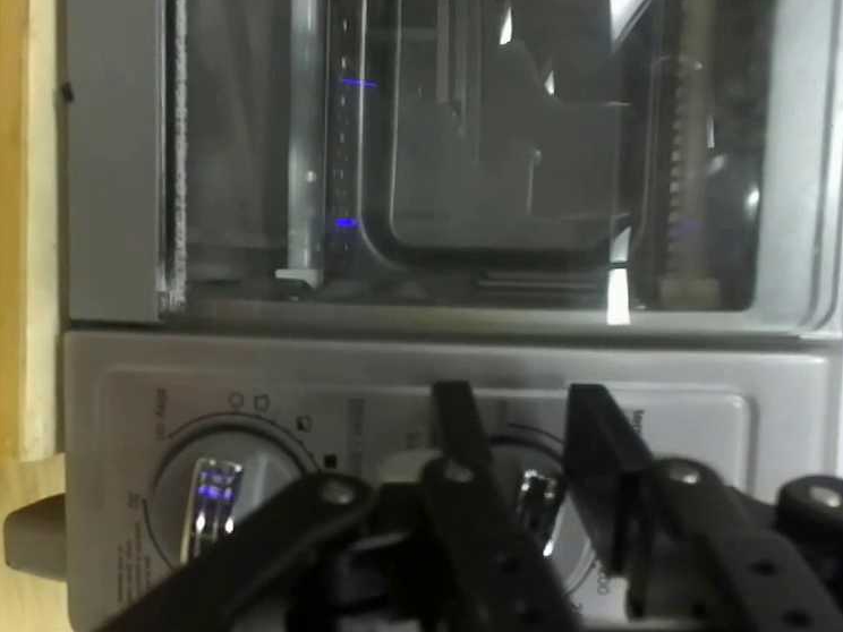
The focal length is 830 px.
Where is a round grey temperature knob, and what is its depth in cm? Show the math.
Pixel: (230, 467)
Endpoints: (150, 532), (269, 438)
Size in the image = √((269 - 150)² + (532 - 438)²) = 152 px
Physical size ≈ 3.4 cm
Distance = focal length · physical size / size in the image = 830 · 3.4 / 152 = 18.6 cm
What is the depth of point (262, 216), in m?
0.281
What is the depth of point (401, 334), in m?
0.180
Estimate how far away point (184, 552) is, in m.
0.172
